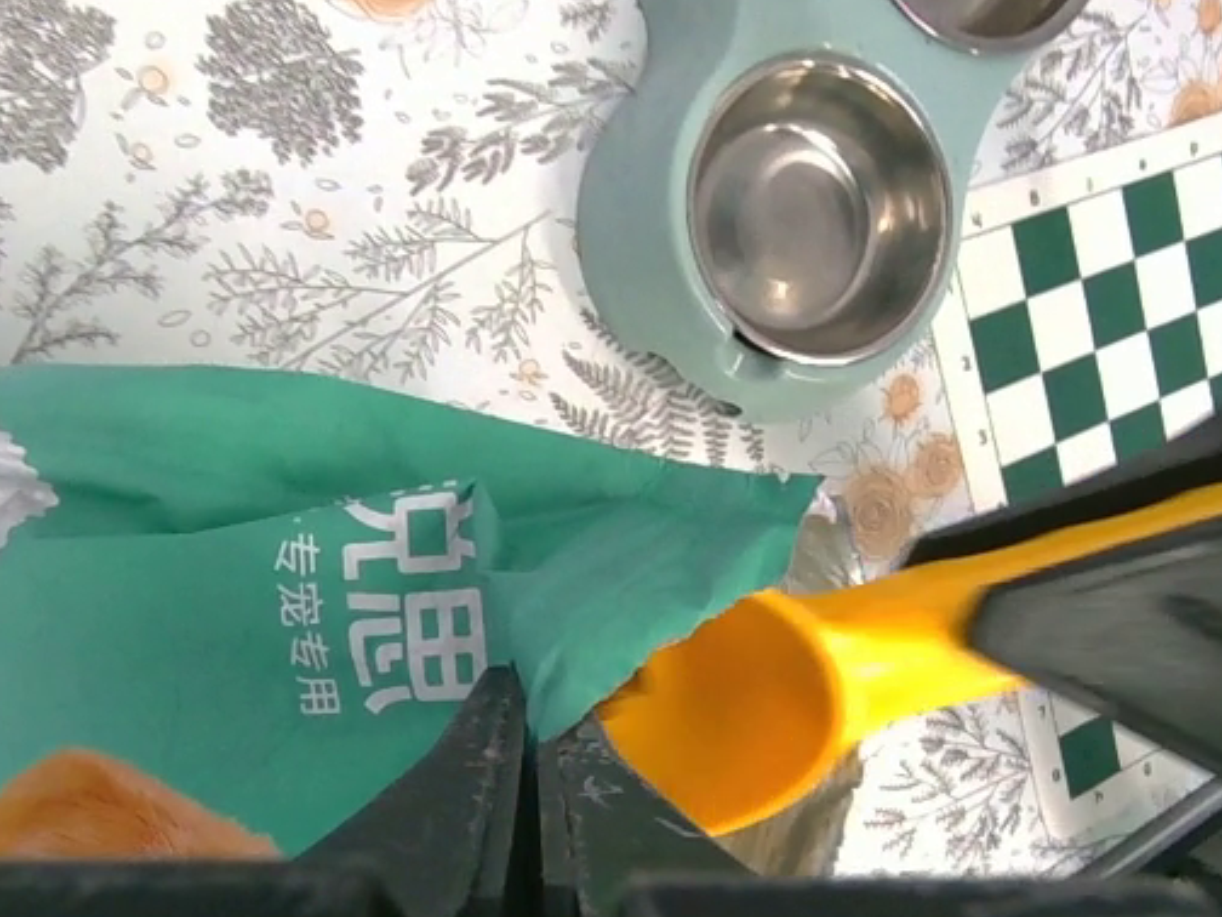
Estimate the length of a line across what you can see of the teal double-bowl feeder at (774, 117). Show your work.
True size ≈ 14.4 cm
Opposite edges: (647, 54), (962, 210)
Apparent size = √((962 − 647)² + (210 − 54)²) = 352 px
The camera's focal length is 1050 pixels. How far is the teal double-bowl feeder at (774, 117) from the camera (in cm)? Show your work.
Depth = focal length × true size / apparent size = 1050 × 14.4 / 352 = 43.0 cm
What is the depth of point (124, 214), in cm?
36.9
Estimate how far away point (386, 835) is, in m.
0.09
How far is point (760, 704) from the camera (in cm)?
20.2
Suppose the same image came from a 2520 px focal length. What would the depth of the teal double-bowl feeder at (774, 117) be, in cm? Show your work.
Depth = focal length × true size / apparent size = 2520 × 14.4 / 352 = 103.1 cm
